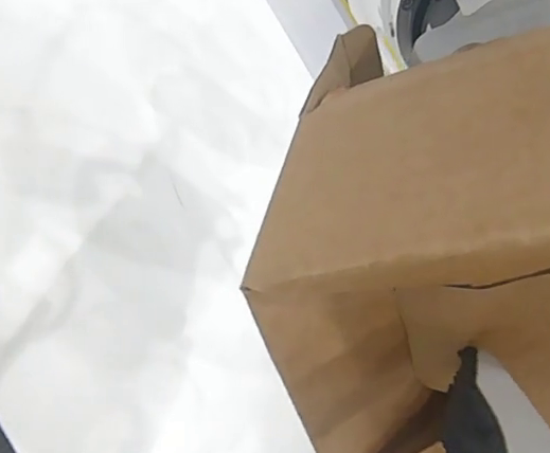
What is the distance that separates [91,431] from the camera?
24.8cm

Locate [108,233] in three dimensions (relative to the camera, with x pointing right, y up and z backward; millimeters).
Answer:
(-102, -4, -312)

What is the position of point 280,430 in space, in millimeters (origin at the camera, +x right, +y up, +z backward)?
(5, -158, -379)

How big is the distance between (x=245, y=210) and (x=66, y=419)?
25.0 cm

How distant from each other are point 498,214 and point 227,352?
293 millimetres

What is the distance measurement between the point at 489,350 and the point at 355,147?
5.6 centimetres

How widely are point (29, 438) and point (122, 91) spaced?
9.64 inches

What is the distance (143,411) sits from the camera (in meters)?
0.28

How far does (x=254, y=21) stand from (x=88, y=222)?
0.37 metres

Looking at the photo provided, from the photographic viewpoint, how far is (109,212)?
12.60 inches

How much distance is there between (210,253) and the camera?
1.267ft

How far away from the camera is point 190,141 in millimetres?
417

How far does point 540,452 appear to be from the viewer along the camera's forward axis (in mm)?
89

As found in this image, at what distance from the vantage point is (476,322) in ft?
0.35

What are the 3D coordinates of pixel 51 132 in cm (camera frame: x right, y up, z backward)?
(-13.2, 5.5, -30.6)

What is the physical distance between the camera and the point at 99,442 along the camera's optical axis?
0.819 feet

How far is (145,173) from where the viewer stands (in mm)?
360
